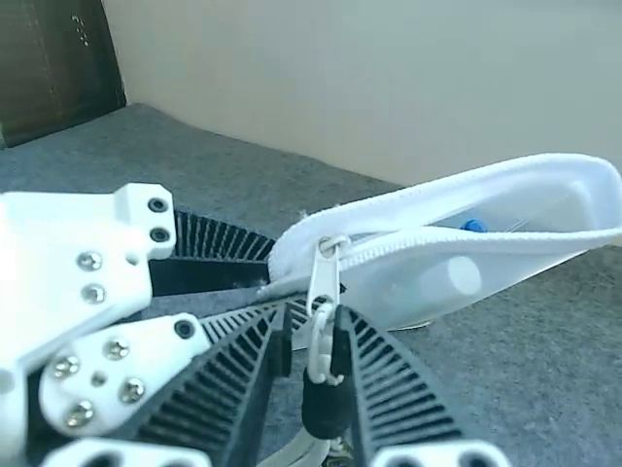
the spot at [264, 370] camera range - 4.3 inches
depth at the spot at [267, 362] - 4.4 inches
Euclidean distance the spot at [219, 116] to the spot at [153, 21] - 6.2 inches
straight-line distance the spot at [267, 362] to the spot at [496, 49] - 16.1 inches
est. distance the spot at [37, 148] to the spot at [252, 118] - 11.2 inches
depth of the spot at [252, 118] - 24.4 inches
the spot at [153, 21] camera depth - 24.7 inches
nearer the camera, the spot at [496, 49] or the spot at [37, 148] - the spot at [496, 49]
